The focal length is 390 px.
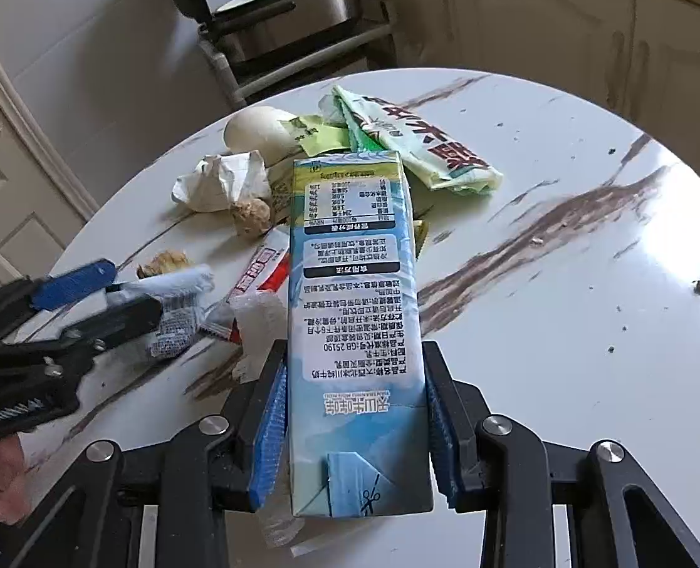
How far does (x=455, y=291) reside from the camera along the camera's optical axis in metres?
0.17

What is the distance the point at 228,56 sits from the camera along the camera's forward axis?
67.0cm

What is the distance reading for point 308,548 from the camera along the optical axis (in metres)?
0.12

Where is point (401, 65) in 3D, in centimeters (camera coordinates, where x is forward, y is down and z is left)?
(81.8, -52.5, -12.5)

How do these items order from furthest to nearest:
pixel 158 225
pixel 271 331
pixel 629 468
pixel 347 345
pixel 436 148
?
pixel 158 225, pixel 436 148, pixel 271 331, pixel 347 345, pixel 629 468

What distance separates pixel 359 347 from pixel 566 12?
2.001 ft

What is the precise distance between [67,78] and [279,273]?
975mm

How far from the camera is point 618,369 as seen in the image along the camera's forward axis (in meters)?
0.13

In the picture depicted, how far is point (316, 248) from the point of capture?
115 millimetres

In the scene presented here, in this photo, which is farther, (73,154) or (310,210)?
(73,154)

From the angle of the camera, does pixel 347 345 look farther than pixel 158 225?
No

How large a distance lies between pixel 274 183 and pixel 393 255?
15.6cm

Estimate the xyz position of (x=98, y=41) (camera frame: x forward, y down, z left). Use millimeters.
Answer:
(660, -585, 630)

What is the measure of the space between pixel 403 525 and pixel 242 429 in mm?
82

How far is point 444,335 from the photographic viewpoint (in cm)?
16.1

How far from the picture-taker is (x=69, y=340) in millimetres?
138

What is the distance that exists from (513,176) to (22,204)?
1.23 metres

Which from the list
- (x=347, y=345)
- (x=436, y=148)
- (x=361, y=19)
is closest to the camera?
(x=347, y=345)

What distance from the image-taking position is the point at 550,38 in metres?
0.47

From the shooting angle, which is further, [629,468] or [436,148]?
[436,148]

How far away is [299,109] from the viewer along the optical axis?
0.31 m

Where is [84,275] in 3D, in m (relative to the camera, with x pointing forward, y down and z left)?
(0.193, -0.002, 0.159)

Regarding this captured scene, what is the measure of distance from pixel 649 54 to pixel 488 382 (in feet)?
1.70
